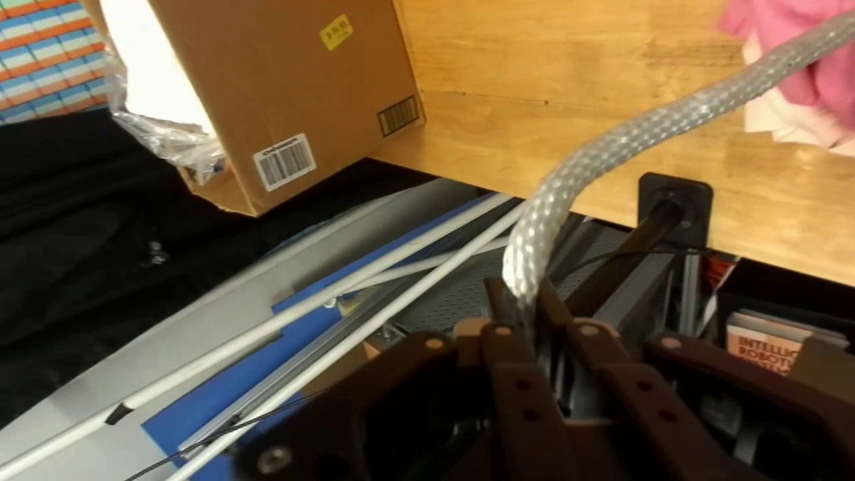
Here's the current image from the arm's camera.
If the image centre were the origin and the x-axis pointed right, would the pink cloth @ <820, 85>'s x value be positive or negative?
A. negative B. positive
B. positive
For a person standing where the camera is and facing the same way, which hand, right or left, is nearer to the brown cardboard box @ <298, 69>?
A. left B. right
A. left
Were the photo reflected across its vertical midline, where would the pink cloth @ <820, 85> end up, left or right?
A. right B. left
B. left
